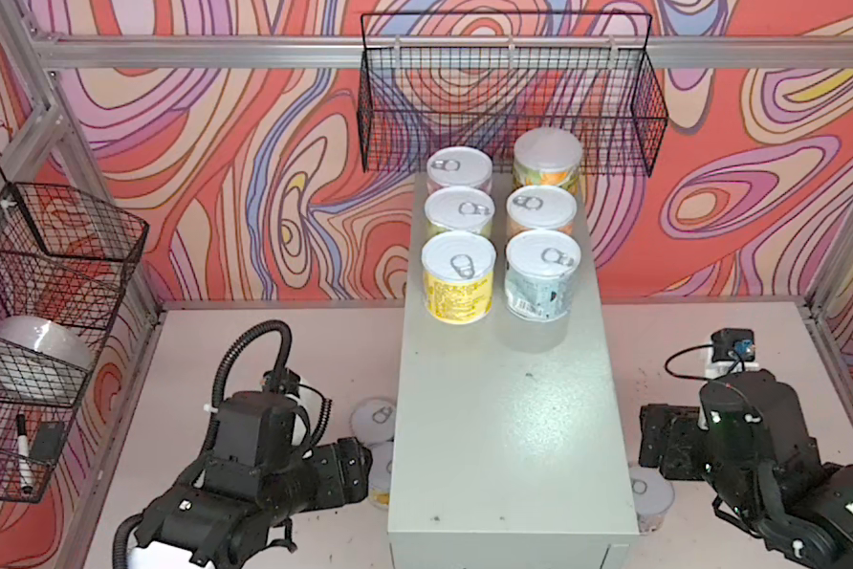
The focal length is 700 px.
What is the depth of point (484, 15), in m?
0.914
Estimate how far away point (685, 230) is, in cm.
118.0
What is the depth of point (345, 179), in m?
1.099
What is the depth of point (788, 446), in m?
0.526
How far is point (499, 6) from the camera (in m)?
0.909
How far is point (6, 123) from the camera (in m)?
0.883
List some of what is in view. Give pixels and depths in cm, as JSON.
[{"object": "orange red labelled can", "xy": [533, 207], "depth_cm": 76.1}, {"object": "orange green lidded can", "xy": [552, 156], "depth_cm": 78.3}, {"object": "green labelled can", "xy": [454, 208], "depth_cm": 76.0}, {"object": "pink labelled can", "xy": [453, 165], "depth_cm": 80.7}, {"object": "grey metal cabinet counter", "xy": [512, 510], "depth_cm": 58.9}, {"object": "white tape roll", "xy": [45, 351], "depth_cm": 73.0}]
